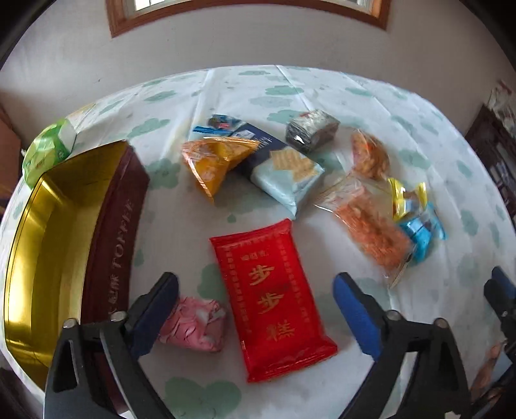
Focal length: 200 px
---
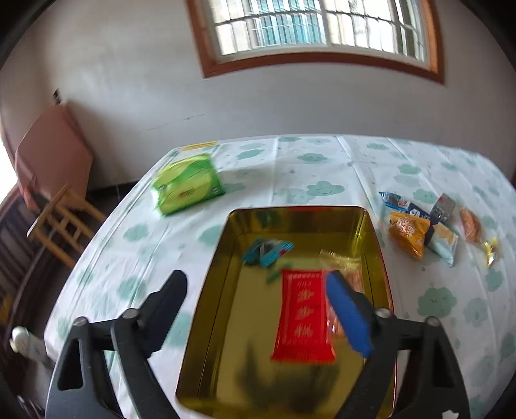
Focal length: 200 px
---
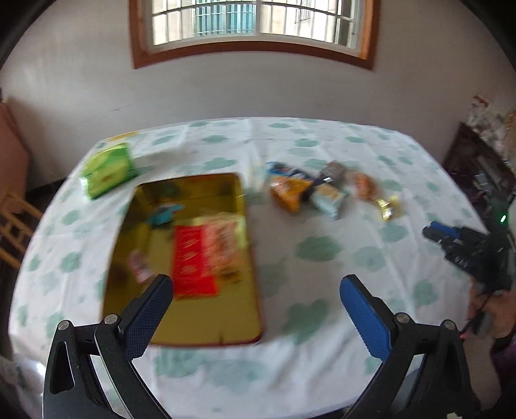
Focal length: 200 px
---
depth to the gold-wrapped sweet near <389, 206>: 12.0 in
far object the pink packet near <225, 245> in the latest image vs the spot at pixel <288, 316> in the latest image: the pink packet near <225, 245> in the latest image
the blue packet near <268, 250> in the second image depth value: 9.0 in
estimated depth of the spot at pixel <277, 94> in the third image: 42.0 in
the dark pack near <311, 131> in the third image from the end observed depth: 7.3 in
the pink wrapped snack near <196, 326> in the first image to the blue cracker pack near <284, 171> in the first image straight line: 5.4 in
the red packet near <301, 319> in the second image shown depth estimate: 6.9 in
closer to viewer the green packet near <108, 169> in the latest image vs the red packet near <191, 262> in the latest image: the red packet
